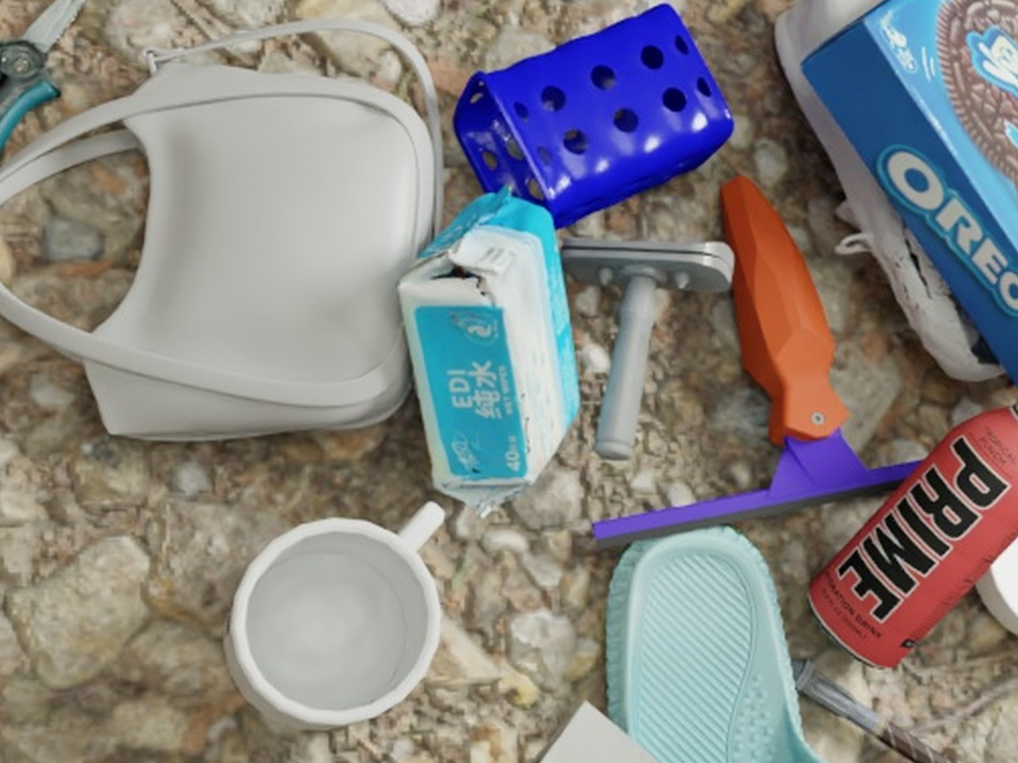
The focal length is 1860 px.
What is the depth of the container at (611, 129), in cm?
97.4
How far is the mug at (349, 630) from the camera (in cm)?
87.6
